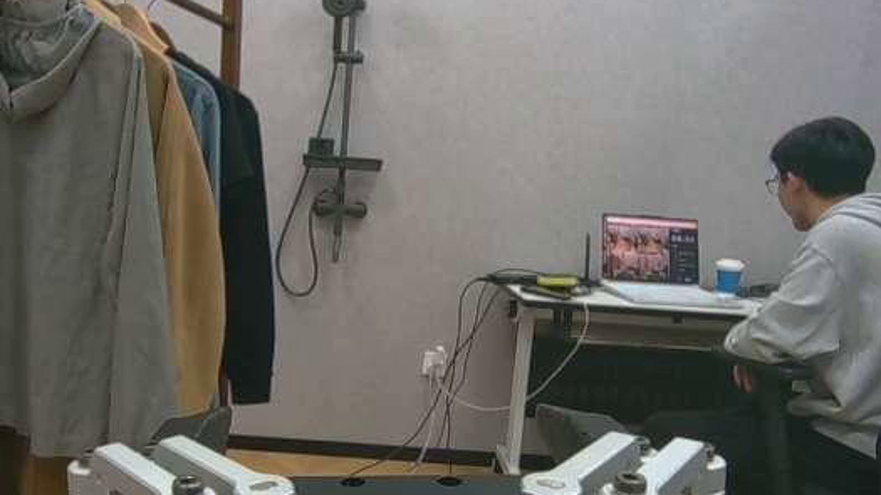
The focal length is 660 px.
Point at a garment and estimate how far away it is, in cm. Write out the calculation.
Location: (242, 212)
Edge pixels: (215, 77), (266, 402)
Span in pixels = √((266 − 215)² + (402 − 77)²) = 329 px
Real span ≈ 64.0 cm
Distance = focal length × real span / span in pixels = 660 × 64.0 / 329 = 128.4 cm
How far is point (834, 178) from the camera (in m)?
1.533
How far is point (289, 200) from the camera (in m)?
2.427
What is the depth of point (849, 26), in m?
2.333
